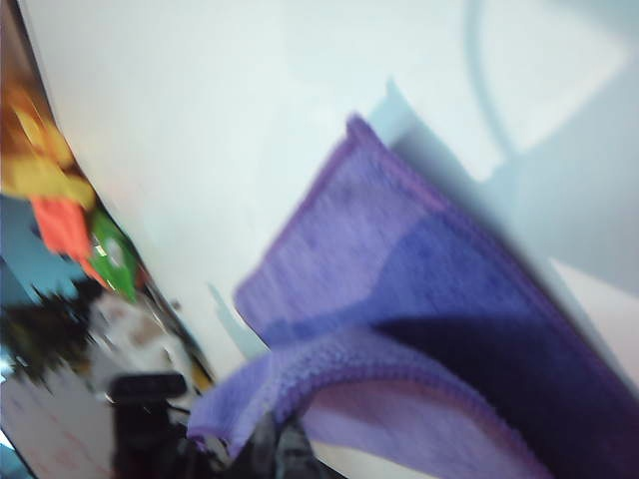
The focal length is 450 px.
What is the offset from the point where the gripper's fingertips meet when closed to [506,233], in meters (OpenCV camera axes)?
(0.059, -0.039, 0.030)

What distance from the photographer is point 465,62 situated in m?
0.11

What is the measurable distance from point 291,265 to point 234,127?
8.1cm

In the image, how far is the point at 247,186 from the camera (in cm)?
25.4

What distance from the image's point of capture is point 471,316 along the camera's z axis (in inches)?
6.07

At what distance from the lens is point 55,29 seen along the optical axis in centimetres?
41.5

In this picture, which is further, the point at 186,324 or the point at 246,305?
the point at 186,324

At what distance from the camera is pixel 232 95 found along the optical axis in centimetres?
21.0

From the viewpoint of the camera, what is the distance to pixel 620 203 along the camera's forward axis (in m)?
0.10

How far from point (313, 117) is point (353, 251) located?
5.8 cm

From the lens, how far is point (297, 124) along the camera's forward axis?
0.591 feet

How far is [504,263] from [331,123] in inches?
2.98

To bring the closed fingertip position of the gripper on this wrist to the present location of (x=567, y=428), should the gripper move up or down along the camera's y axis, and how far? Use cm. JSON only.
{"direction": "down", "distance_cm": 2.5}

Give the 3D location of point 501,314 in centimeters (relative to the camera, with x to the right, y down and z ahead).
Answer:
(5.5, 2.4, 14.3)

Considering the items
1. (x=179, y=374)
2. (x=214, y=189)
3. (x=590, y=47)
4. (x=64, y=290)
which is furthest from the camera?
(x=64, y=290)

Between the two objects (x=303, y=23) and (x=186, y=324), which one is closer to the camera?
(x=303, y=23)

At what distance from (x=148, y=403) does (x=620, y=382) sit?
1.278 feet

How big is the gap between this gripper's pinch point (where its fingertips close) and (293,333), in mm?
220

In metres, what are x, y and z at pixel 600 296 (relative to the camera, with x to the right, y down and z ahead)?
(0.069, 0.015, 0.114)

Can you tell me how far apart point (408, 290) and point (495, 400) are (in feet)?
0.17

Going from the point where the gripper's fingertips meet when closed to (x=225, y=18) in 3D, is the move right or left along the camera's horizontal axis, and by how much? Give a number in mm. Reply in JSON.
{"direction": "left", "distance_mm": 31}

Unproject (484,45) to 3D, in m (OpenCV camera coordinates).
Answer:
(0.036, -0.043, 0.102)

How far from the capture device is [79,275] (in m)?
0.95

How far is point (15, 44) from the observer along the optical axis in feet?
2.03

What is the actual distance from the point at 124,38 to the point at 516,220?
0.27 m

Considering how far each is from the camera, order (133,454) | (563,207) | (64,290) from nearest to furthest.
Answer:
1. (563,207)
2. (133,454)
3. (64,290)

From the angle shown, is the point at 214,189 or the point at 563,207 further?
the point at 214,189
